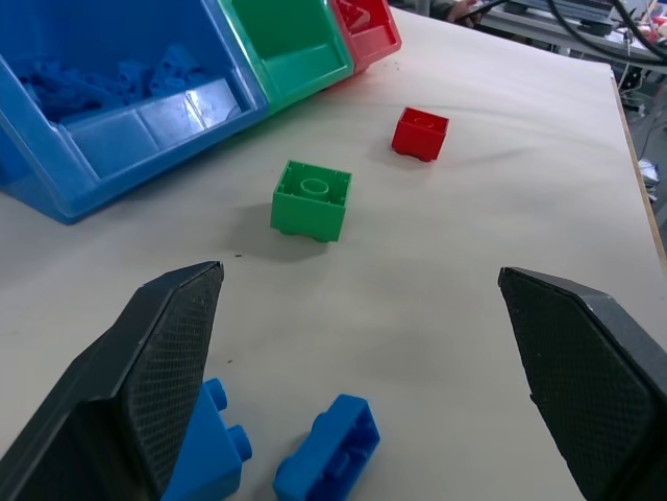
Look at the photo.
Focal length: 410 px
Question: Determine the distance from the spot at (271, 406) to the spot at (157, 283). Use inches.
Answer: Approx. 2.7 inches

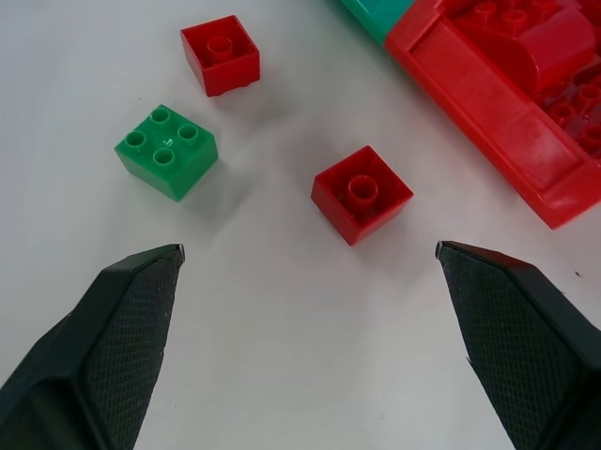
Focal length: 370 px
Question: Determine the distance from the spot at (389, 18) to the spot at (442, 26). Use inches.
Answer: Approx. 1.1 inches

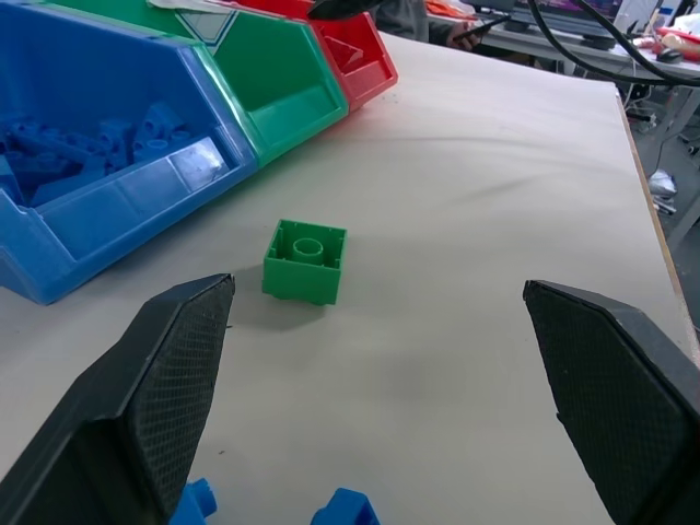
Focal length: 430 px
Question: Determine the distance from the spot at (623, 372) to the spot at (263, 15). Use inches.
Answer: Approx. 13.2 inches

